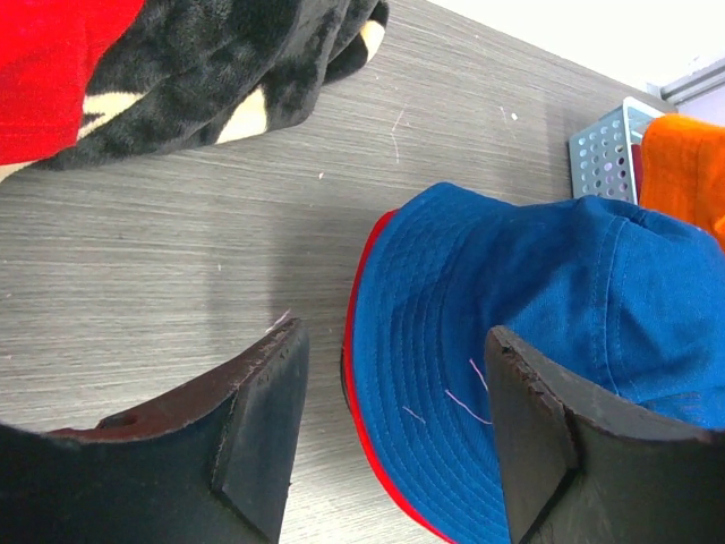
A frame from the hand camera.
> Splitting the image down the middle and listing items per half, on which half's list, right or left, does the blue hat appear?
Right
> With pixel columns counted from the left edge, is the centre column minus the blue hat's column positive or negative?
Negative
